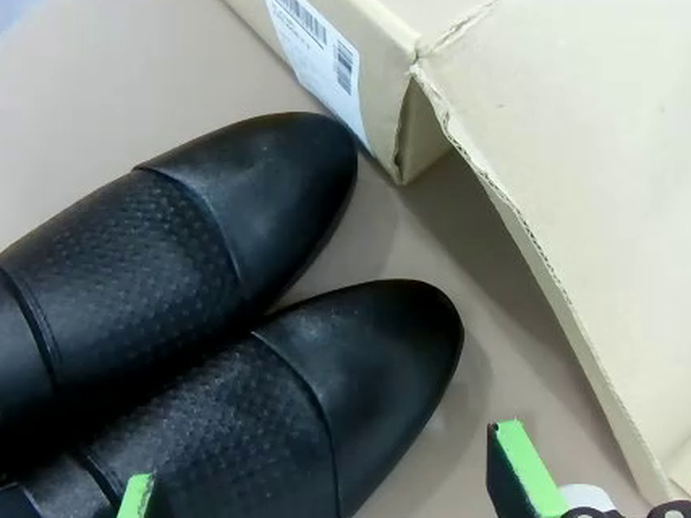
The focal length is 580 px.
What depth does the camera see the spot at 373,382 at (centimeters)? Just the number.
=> 21.1
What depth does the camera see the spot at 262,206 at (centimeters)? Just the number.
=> 22.1
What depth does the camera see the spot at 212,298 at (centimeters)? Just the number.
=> 21.1
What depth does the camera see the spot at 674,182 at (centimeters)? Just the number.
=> 18.0
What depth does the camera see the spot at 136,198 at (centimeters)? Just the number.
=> 21.6
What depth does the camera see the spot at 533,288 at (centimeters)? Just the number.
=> 24.6
